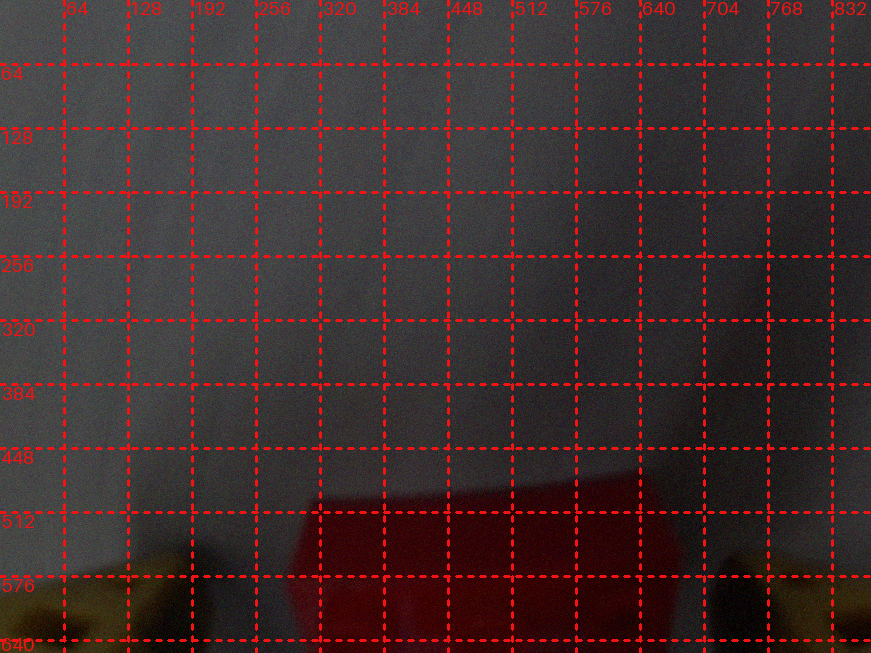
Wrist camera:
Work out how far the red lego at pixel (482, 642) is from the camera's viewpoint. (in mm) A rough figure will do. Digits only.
73
